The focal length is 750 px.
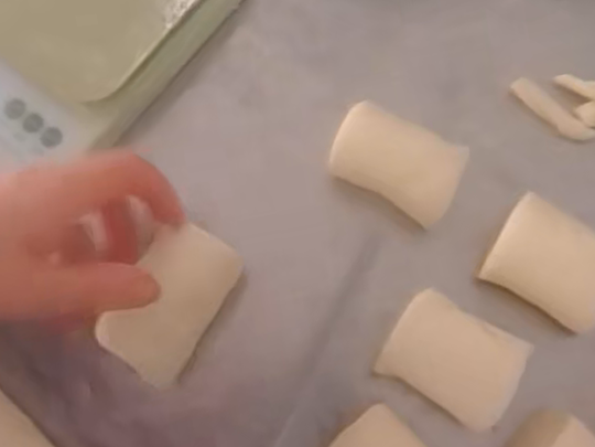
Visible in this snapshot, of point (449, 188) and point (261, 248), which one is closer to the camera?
point (449, 188)

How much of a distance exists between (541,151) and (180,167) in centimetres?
21.3

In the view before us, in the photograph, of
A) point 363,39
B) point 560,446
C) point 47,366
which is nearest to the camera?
point 560,446

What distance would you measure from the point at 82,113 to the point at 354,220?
0.556 feet

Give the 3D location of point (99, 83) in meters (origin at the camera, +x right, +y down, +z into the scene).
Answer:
(-0.113, -0.081, 0.428)

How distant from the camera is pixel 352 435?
0.387m

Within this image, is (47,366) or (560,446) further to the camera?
(47,366)

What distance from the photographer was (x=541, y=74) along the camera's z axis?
450mm

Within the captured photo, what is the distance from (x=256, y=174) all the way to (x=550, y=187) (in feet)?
0.568

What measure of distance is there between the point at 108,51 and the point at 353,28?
15.2 cm

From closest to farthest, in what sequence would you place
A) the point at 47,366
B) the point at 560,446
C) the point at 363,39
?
the point at 560,446 < the point at 47,366 < the point at 363,39

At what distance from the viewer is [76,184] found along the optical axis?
34.5cm

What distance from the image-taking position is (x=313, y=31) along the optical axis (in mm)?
469

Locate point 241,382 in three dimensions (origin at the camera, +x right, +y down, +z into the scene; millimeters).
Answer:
(-31, 87, 431)

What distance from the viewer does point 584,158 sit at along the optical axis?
0.432 meters

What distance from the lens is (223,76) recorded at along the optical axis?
45.5 cm

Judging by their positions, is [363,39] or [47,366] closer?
[47,366]

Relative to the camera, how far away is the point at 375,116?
39.8cm

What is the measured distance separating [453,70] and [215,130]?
5.96 inches

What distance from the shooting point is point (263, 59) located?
0.461 m

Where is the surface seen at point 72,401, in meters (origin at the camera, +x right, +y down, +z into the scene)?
(-0.121, 0.094, 0.421)

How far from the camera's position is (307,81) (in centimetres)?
45.6

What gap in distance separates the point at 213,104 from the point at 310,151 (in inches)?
2.60
